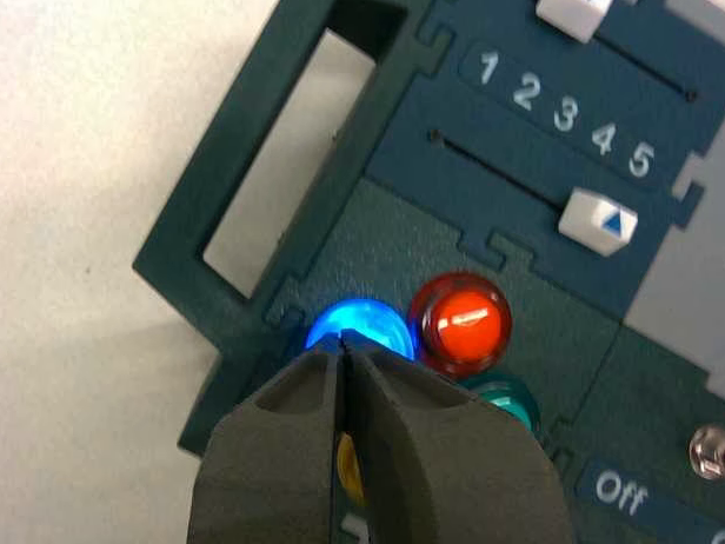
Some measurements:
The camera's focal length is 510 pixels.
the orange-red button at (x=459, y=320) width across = 3.0 cm
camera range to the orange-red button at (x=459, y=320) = 15.1 cm
